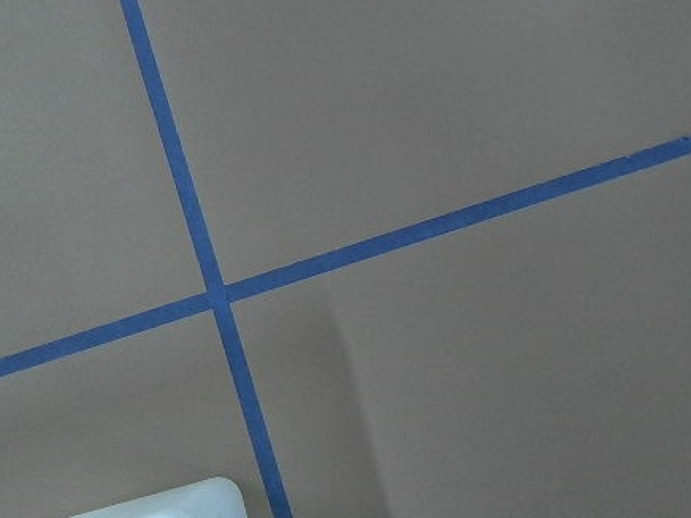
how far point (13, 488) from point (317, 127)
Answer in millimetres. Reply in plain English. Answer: About 260 mm apart.
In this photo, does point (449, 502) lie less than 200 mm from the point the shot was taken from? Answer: No
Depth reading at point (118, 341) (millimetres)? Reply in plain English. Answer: It's 412 mm away.
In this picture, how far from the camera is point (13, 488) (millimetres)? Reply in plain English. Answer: It's about 416 mm away.
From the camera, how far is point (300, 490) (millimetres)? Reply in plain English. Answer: Roughly 398 mm.
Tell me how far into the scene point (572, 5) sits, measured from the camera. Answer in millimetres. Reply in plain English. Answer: The camera is 390 mm from point (572, 5).
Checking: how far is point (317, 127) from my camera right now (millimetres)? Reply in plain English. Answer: I'd say 403 mm.
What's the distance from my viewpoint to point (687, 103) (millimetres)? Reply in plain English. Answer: I'd estimate 382 mm.
